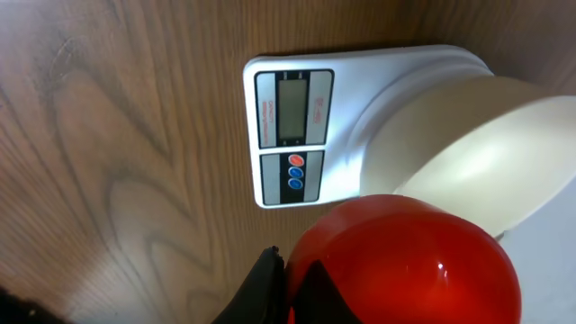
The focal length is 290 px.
how wide would u say the display is
Use inches. Leave out the unit. 0.8
Which is closer to where the photo was taken from, the display or the buttons? display
